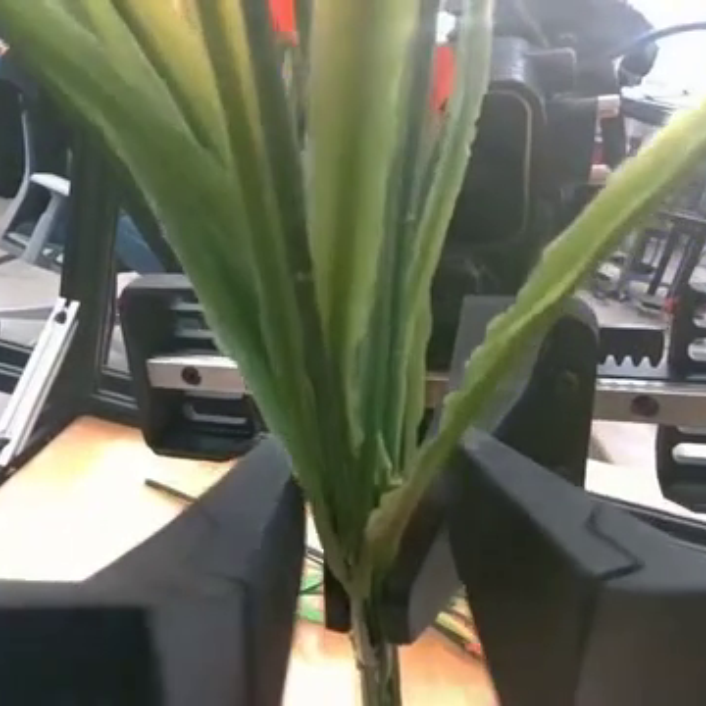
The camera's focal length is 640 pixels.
what is distance of the stem to the camera Approximately 10.4 cm.
From the wrist cam's point of view, where is the stem relative to the gripper's aim, horizontally and vertically? 0.2 cm to the left; 2.7 cm down.
